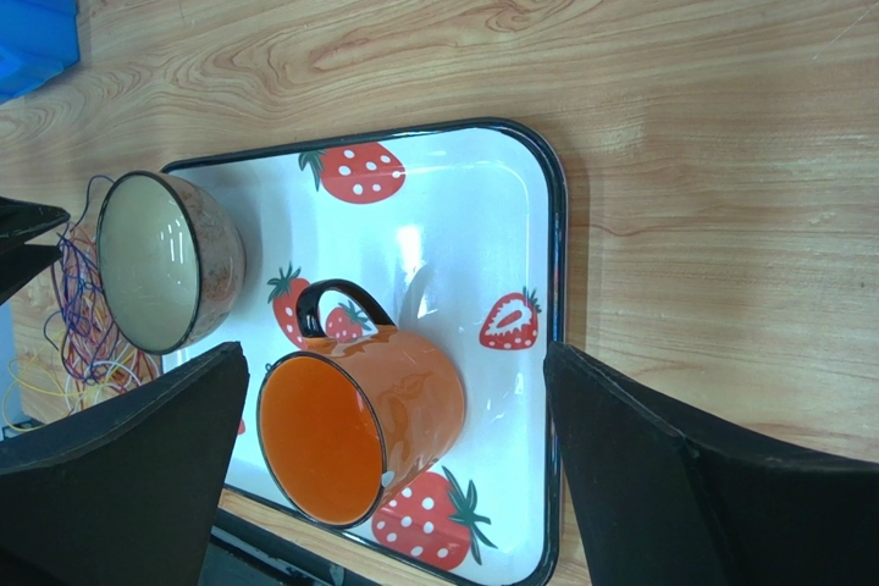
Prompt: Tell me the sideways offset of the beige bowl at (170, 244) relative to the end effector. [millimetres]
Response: left 179 mm

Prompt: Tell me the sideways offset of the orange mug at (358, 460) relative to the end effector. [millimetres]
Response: left 22 mm

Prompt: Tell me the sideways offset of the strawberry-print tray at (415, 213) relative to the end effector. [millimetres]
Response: right 12 mm

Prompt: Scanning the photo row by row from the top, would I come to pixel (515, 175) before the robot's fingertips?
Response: yes

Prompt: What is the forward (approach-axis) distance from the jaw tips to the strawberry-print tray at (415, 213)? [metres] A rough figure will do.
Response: 0.15 m

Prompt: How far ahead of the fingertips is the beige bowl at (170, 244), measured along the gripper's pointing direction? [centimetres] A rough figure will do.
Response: 21 cm

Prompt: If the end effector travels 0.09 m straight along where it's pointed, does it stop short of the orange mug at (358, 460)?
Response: no

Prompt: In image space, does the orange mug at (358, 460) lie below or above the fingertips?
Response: below

